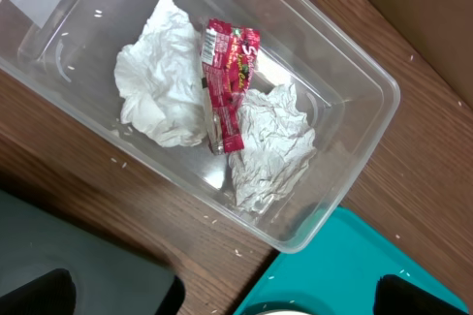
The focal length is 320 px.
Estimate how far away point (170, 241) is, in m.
0.36
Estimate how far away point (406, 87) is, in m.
0.41
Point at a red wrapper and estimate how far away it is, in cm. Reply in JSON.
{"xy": [230, 48], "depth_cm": 32.4}
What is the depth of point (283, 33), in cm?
32.7
